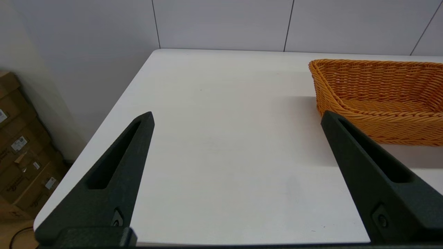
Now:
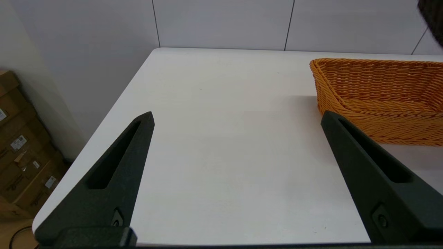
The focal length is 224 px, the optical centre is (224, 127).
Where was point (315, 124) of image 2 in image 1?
[314, 125]
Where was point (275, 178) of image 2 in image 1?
[274, 178]
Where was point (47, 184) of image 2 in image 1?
[47, 185]
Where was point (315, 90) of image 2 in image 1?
[314, 91]
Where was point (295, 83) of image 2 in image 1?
[294, 84]
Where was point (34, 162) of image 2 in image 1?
[34, 163]
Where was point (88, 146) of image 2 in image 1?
[88, 146]
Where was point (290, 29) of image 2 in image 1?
[289, 30]
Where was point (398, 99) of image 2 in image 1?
[396, 99]
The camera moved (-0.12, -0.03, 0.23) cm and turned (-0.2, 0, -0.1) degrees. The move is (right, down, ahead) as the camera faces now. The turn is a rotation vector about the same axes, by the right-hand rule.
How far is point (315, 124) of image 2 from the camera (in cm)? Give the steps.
Same point in image 1: (314, 125)
Lens distortion: small
With the camera's turn undone = (314, 125) rotated by (0.2, 0, 0.1) degrees = (314, 124)
Disparity in x = 314 - 315 = -1 px, too small to triangulate
Estimated depth ~ 43.9 cm
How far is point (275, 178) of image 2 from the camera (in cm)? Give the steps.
Same point in image 1: (274, 178)
Lens distortion: small
With the camera's turn undone = (274, 178) rotated by (0.2, 0, 0.1) degrees = (274, 177)
Disparity in x = 274 - 275 = -1 px, too small to triangulate
Estimated depth ~ 34.0 cm
